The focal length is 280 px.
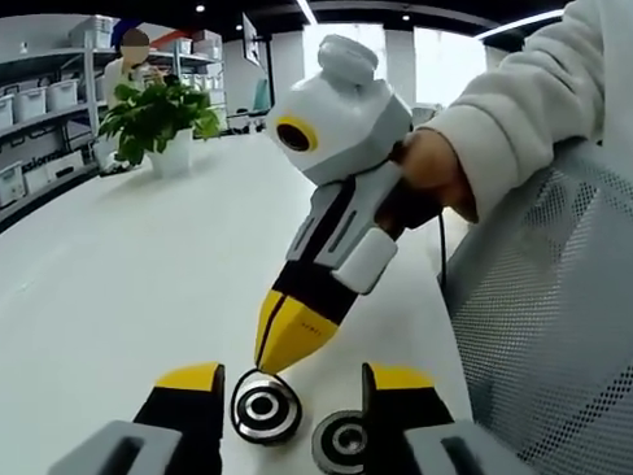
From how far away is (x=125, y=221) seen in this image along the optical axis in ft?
1.42

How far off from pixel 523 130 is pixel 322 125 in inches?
6.38

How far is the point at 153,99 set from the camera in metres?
0.57

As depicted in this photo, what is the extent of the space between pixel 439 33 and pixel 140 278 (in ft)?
19.78

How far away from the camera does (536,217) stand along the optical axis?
0.595 ft

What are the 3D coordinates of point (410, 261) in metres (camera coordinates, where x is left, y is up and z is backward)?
(-0.107, -0.027, -0.296)

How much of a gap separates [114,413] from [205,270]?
190mm

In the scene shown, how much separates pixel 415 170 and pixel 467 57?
601.0 centimetres

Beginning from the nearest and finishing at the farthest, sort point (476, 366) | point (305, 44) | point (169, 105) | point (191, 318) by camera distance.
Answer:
point (476, 366), point (191, 318), point (169, 105), point (305, 44)

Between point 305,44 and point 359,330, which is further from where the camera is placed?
point 305,44

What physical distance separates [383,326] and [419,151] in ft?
0.46

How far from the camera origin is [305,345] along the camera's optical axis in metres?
0.14

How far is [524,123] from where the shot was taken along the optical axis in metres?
0.16

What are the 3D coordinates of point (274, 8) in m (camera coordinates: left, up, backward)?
(0.681, 4.027, -3.506)

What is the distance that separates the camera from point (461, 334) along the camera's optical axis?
214 millimetres

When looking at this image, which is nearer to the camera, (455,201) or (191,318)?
(455,201)

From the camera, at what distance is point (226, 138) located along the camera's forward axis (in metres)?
1.27

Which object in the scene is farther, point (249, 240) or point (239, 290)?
point (249, 240)

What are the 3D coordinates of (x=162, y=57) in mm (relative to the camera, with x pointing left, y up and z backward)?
(1810, 2174, -2367)

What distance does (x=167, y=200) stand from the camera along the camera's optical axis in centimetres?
51.1

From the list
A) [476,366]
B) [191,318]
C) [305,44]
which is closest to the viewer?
[476,366]

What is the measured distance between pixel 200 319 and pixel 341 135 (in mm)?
196

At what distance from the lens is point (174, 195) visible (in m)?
0.53
